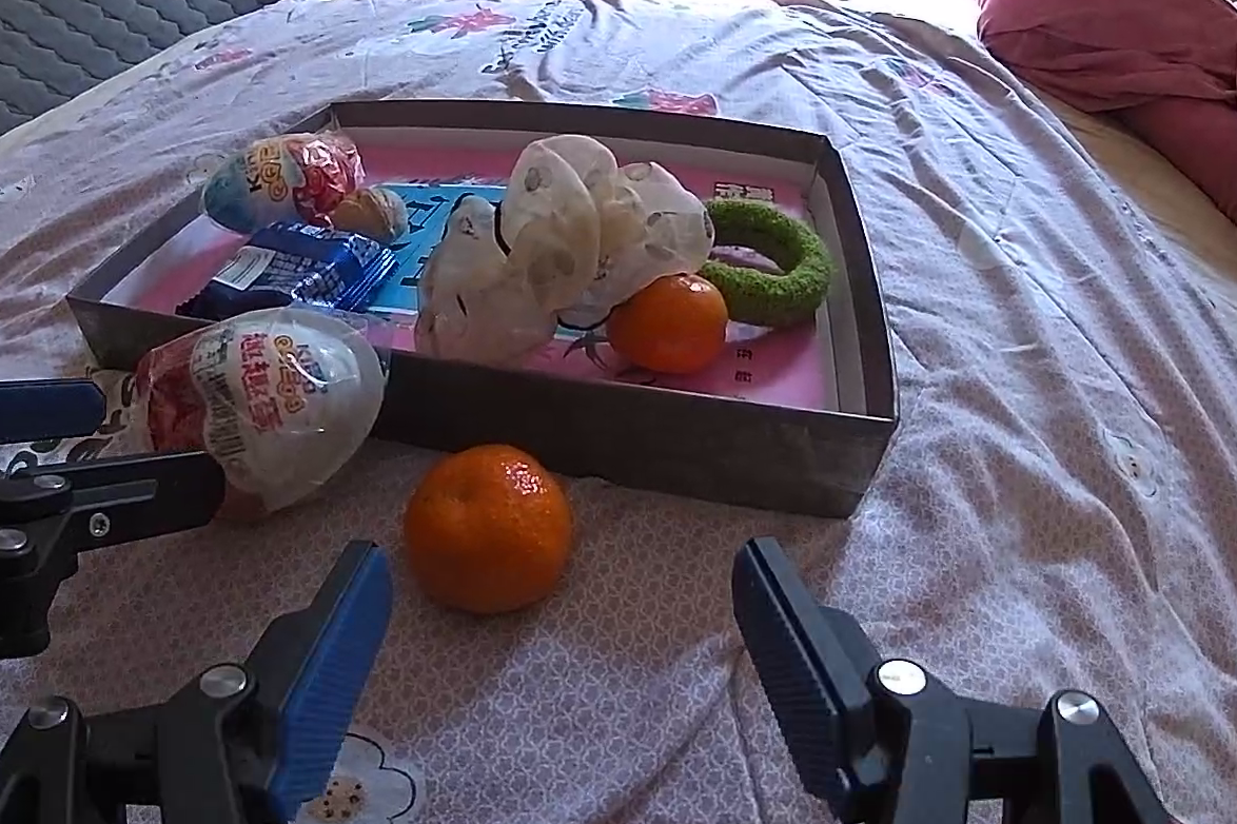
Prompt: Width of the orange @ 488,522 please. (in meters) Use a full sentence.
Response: The physical width of the orange @ 488,522 comes out to 0.039 meters.

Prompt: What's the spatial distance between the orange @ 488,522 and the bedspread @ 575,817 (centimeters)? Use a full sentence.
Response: The straight-line distance between the orange @ 488,522 and the bedspread @ 575,817 is 6.8 centimeters.

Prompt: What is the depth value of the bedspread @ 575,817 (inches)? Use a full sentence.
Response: The bedspread @ 575,817 has a depth from the camera of 4.5 inches.

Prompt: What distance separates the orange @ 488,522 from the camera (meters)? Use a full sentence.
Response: Relative to the camera, the orange @ 488,522 sits at a depth of 0.139 meters.

